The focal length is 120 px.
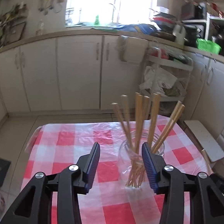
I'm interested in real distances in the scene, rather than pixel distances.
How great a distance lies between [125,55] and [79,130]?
0.631 metres

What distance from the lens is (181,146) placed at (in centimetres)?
32.1

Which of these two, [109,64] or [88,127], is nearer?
[88,127]

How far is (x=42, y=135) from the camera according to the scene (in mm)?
323

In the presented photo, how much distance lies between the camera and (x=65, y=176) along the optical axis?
0.065 meters

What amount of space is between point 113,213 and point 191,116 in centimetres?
100.5

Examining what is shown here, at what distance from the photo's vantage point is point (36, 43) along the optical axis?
2.260ft

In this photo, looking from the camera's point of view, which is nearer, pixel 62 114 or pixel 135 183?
pixel 135 183

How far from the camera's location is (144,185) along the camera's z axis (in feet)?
0.731

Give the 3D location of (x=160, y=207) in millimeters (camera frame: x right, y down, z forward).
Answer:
(98, 201, 174)

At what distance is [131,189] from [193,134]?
0.648 m

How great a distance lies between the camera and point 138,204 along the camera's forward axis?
0.185 meters

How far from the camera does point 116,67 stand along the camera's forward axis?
2.816 feet

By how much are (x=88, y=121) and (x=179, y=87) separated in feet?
2.748

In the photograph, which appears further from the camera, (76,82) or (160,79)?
(76,82)

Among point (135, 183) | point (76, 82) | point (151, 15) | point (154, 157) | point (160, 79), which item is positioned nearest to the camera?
point (154, 157)

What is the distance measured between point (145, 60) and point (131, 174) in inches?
33.65

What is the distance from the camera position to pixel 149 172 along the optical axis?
0.269ft

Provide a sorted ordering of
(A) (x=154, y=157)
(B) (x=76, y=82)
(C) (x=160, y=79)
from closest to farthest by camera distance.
(A) (x=154, y=157)
(C) (x=160, y=79)
(B) (x=76, y=82)

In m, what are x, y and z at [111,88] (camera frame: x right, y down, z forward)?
(-0.003, -0.188, 0.937)

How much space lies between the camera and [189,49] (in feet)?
2.623

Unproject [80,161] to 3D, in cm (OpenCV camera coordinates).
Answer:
(-2.5, 3.9, 8.5)

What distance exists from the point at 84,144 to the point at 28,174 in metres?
0.184
